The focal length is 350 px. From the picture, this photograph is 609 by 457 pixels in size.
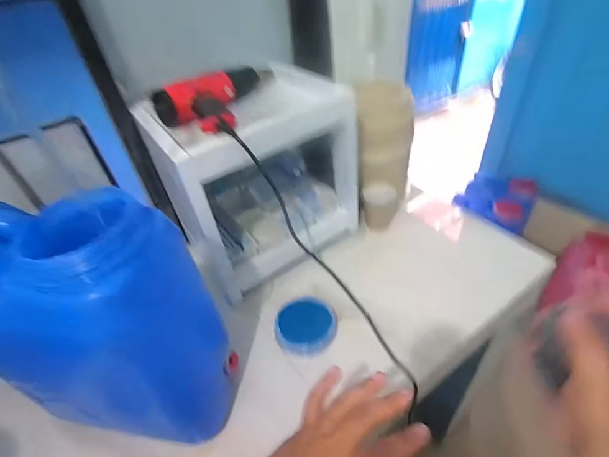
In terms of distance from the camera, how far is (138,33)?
0.662 m

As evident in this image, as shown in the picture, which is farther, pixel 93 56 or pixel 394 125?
pixel 394 125

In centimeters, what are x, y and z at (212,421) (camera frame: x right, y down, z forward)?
(-14.5, 30.3, 55.1)

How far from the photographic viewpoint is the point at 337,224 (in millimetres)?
836

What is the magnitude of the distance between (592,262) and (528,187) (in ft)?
1.237

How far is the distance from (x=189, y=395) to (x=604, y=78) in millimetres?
2028

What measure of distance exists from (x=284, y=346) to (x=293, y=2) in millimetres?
751

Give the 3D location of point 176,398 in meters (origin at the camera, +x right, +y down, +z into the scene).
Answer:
(-0.182, 0.242, 0.499)

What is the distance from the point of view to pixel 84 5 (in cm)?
57.8

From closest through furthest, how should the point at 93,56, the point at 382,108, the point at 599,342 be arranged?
the point at 599,342, the point at 93,56, the point at 382,108

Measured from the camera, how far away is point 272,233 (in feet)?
2.818

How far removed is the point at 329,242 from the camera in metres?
0.830

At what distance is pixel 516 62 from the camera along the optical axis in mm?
1609

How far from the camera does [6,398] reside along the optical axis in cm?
65.2

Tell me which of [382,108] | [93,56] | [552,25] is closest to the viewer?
[93,56]

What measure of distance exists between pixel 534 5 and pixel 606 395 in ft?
5.680

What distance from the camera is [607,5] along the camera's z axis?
1329 mm

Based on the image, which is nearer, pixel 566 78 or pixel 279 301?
pixel 279 301

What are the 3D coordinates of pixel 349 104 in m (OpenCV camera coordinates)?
(0.085, -0.236, 0.666)

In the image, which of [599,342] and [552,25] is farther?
[552,25]

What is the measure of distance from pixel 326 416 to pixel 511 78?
1848 mm

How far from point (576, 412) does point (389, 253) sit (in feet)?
2.053

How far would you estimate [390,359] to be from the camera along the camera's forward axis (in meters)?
0.609
